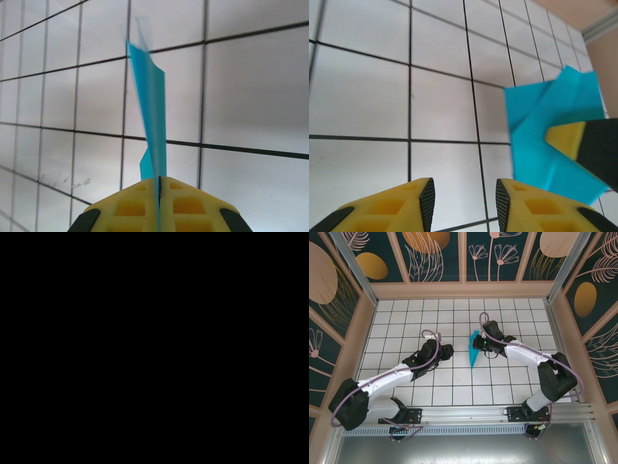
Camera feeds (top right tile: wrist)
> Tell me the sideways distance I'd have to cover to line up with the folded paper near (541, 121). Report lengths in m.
right by 0.080m
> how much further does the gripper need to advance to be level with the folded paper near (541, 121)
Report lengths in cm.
~10.8cm
